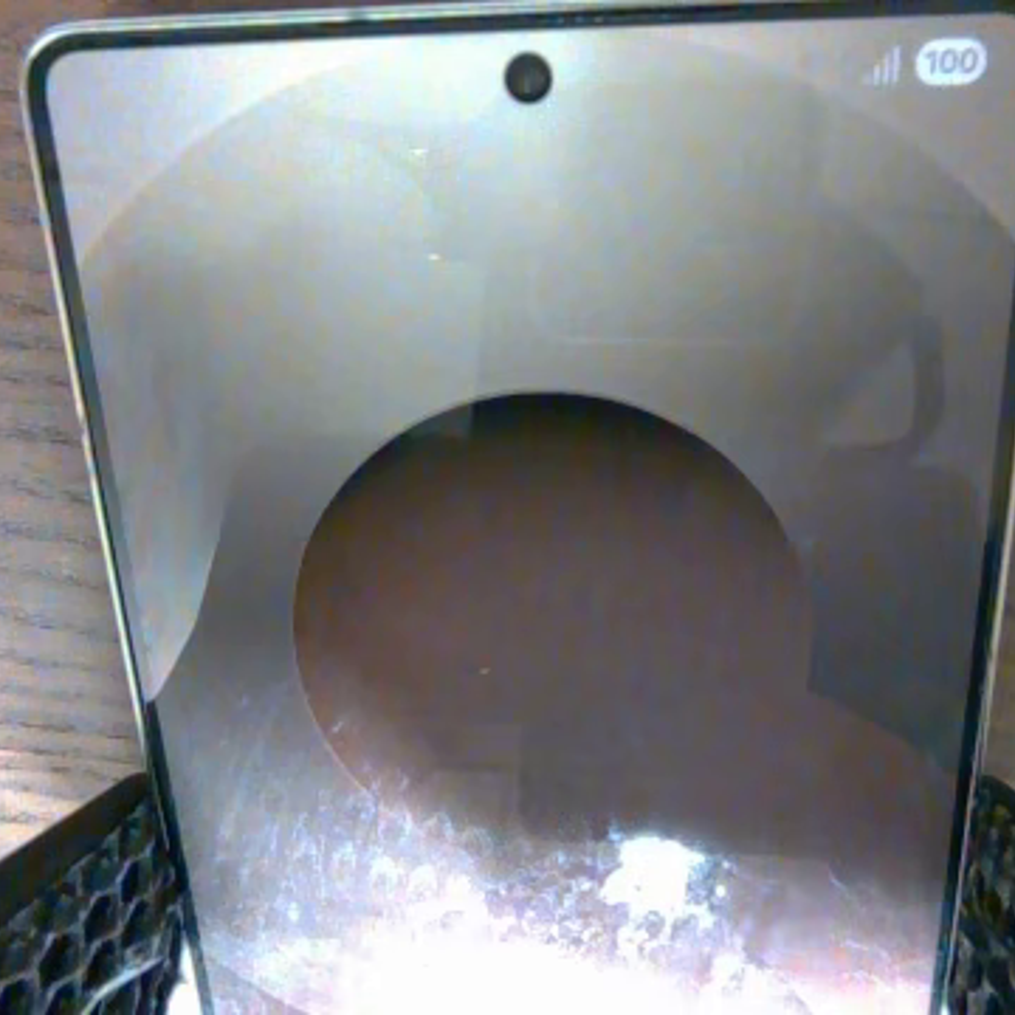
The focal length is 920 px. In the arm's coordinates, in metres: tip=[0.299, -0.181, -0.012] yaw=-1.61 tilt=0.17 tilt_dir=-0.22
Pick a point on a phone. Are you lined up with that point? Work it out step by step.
Phone: pixel (548, 283)
Where the gripper would land: (556, 833)
Offset right in the picture ≈ -0.001 m
Offset up in the picture ≈ 0.056 m
Picture right, in the arm's axes = (cos(yaw), sin(yaw)) = (cos(-1.61), sin(-1.61)) = (-0.039, -0.999)
Picture up, in the arm's axes = (-sin(yaw), cos(yaw)) = (0.999, -0.039)
Move = offset right × picture right + offset up × picture up = -0.001 × (-0.039, -0.999) + 0.056 × (0.999, -0.039) = (0.056, -0.001) m
Goal = tip + move = (0.299, -0.181) + (0.056, -0.001) = (0.355, -0.182) m
Distance to move = √(0.056² + (-0.001)²) = 0.056 m
Lined up (within 0.02 m)? 0.056 ≥ 0.02, so no
